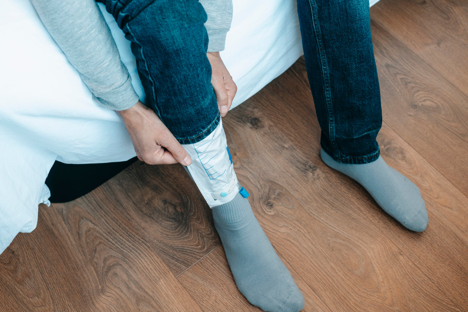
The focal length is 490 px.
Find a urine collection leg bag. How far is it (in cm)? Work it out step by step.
Location: (214, 169)
Endpoints: (206, 138), (222, 203)
Apparent size = √((222 - 206)² + (203 - 138)²) = 67 px
Actual size ≈ 12.6 cm
Depth = focal length · actual size / apparent size = 490 · 12.6 / 67 = 92.1 cm
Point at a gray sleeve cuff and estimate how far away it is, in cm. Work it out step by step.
Location: (118, 97)
Endpoints: (97, 103), (136, 92)
Apparent size = √((136 - 97)² + (103 - 92)²) = 41 px
Actual size ≈ 6.6 cm
Depth = focal length · actual size / apparent size = 490 · 6.6 / 41 = 78.9 cm
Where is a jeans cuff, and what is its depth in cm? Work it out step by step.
Location: (353, 158)
Endpoints: (323, 149), (377, 159)
Apparent size = √((377 - 323)² + (159 - 149)²) = 55 px
Actual size ≈ 12.1 cm
Depth = focal length · actual size / apparent size = 490 · 12.1 / 55 = 107.8 cm
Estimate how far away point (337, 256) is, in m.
1.093
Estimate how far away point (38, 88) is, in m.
0.775
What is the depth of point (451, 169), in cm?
117.7
